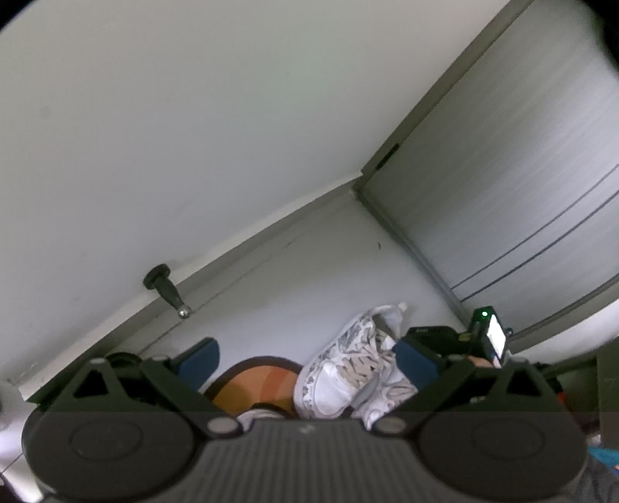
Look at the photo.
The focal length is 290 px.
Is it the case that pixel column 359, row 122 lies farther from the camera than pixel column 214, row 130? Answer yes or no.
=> Yes
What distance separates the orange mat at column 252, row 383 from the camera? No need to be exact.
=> 447 mm
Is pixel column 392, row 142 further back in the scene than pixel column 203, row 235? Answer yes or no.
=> Yes
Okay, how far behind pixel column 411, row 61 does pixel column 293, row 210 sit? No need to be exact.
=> 215 mm
